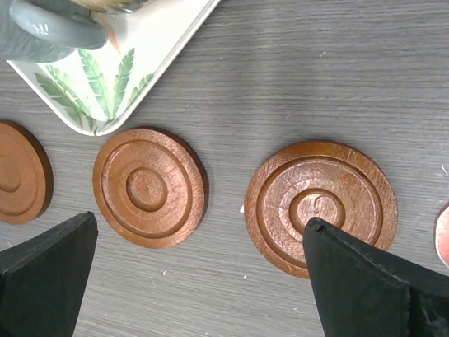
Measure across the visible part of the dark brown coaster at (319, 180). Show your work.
Actual size ≈ 10.7 cm
Opposite edges: (248, 230), (386, 180)
Size in pixels = √((386 - 248)² + (230 - 180)²) = 147 px
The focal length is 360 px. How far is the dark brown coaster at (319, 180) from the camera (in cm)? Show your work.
Distance from the camera = focal length · actual size / size in pixels = 360 · 10.7 / 147 = 26.2 cm
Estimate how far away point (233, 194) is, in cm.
29.5
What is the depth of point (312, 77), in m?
0.250
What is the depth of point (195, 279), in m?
0.331
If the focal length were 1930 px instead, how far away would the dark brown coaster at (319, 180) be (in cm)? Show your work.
Distance from the camera = focal length · actual size / size in pixels = 1930 · 10.7 / 147 = 140.5 cm
